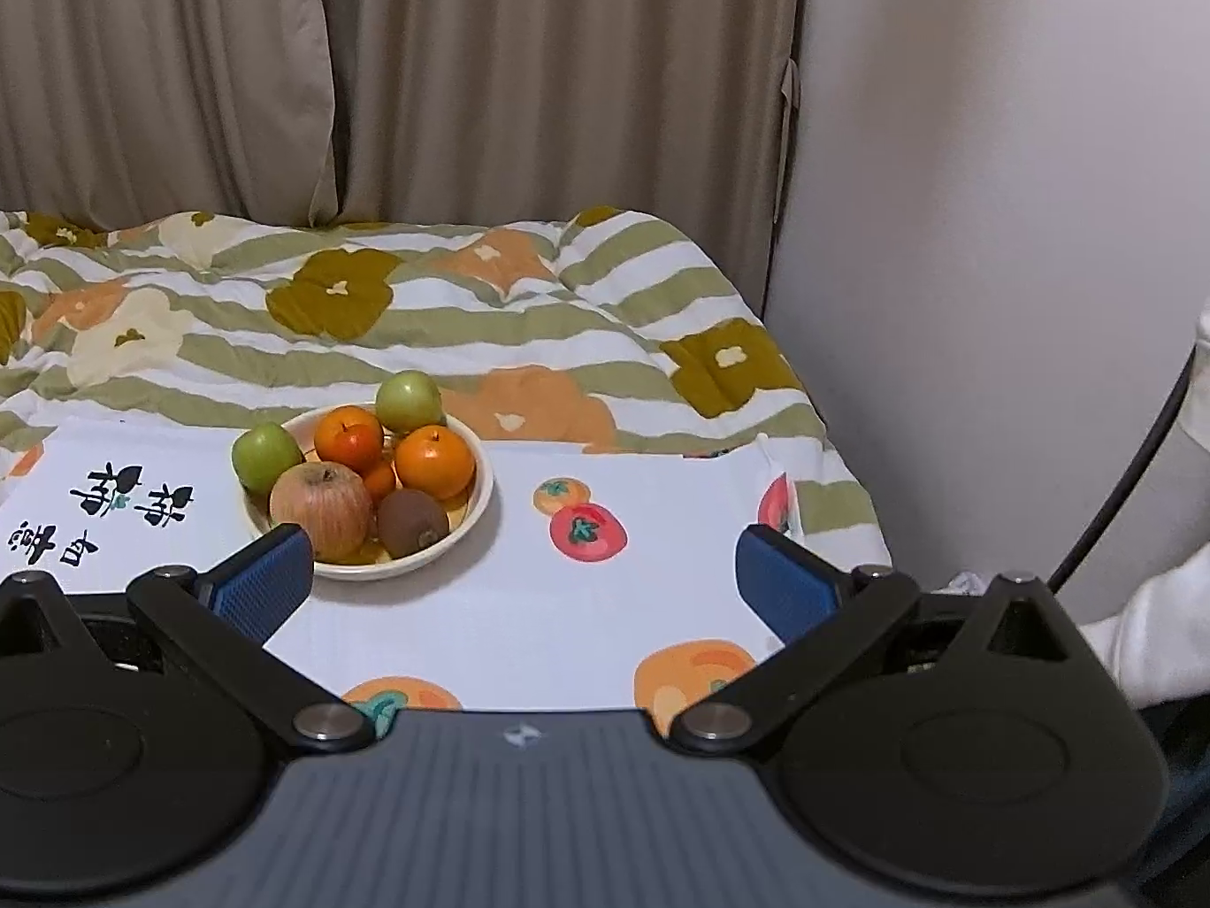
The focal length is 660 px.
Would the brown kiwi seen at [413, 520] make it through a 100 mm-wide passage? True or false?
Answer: true
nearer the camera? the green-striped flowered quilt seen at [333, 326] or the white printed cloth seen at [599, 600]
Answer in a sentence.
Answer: In the comparison between the green-striped flowered quilt seen at [333, 326] and the white printed cloth seen at [599, 600], the closer to the camera is the white printed cloth.
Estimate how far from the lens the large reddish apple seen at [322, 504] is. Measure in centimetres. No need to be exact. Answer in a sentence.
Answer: The estimated depth of the large reddish apple seen at [322, 504] from the camera is 42 cm.
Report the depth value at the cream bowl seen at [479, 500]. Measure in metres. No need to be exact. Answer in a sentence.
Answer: The camera is separated from the cream bowl seen at [479, 500] by 0.48 m.
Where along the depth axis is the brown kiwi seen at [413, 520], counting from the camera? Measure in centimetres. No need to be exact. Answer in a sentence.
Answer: The range from the camera to the brown kiwi seen at [413, 520] is 45 cm.
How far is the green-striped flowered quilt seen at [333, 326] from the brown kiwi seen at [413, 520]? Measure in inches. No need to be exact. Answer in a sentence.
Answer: The distance separating the green-striped flowered quilt seen at [333, 326] and the brown kiwi seen at [413, 520] is roughly 28 in.
